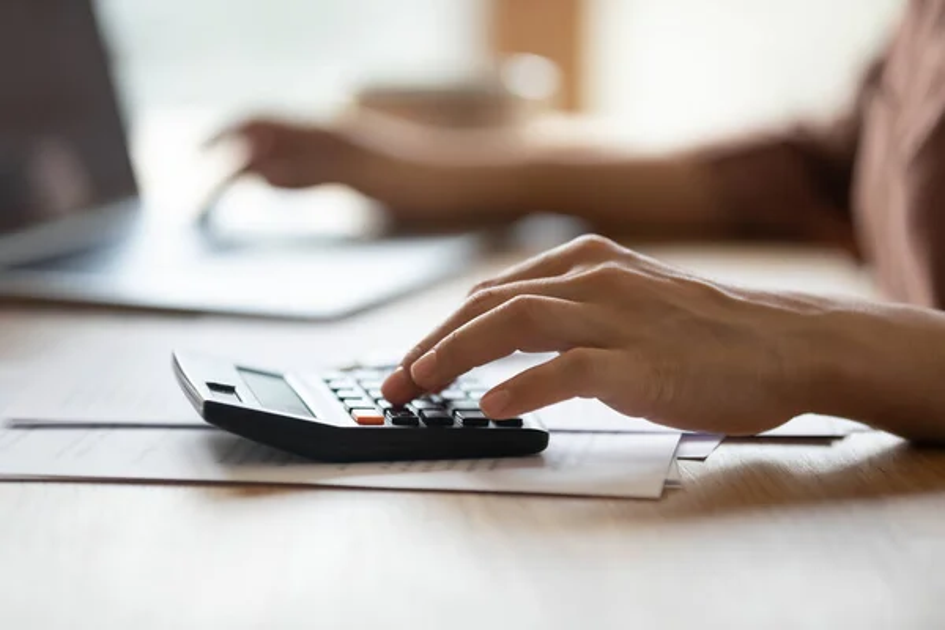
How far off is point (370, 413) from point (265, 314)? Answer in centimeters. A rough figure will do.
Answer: Close to 25 cm.
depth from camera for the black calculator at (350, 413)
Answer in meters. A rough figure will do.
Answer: Roughly 0.69 m from the viewpoint.
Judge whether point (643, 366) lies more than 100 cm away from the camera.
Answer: No.
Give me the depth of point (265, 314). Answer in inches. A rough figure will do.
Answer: It's 36 in away.
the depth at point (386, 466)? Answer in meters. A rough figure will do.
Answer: Depth: 0.67 m.
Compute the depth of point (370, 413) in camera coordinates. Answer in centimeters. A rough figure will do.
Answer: Approximately 68 cm.
